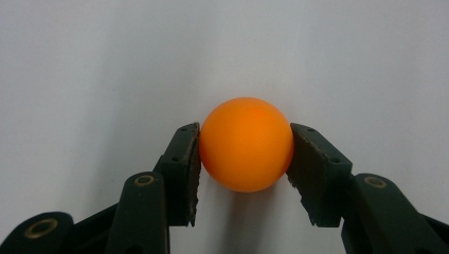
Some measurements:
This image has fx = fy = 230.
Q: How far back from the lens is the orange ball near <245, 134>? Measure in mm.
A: 75 mm.
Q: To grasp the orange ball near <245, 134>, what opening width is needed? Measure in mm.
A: 34 mm.
